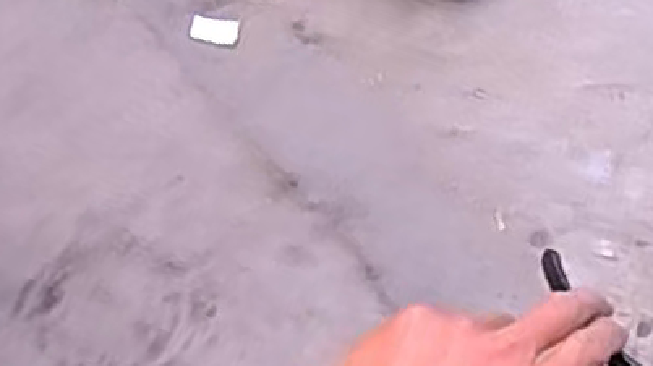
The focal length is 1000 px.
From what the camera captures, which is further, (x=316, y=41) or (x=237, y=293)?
(x=316, y=41)

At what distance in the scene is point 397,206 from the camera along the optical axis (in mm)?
1705

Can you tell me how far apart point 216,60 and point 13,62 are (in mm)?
392

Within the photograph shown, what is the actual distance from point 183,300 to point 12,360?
0.888ft

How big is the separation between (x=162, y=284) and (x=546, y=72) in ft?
2.72

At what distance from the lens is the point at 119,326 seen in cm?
158.6

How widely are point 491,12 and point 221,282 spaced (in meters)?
0.80

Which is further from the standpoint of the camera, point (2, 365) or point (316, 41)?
point (316, 41)

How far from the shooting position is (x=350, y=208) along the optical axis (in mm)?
1713

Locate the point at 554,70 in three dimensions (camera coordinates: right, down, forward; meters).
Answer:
(0.439, -0.216, 1.894)

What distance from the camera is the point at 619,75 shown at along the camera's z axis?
187.4 centimetres

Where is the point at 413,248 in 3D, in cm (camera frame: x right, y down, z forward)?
(14.9, 11.1, 168.7)

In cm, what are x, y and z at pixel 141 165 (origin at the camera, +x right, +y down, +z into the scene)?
(-32.3, -3.0, 177.0)

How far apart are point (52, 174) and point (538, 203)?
84.5 cm

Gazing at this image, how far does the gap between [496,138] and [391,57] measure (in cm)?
28.6

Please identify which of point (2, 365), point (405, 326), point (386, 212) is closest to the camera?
point (405, 326)

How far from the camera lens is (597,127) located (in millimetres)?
1800

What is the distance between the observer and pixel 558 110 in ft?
6.01

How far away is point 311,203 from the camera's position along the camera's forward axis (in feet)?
5.67

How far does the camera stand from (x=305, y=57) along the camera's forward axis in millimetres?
1934

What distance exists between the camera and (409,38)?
6.480ft

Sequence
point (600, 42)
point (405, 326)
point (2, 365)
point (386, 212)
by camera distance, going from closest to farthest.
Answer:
point (405, 326), point (2, 365), point (386, 212), point (600, 42)

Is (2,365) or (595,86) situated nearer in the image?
(2,365)
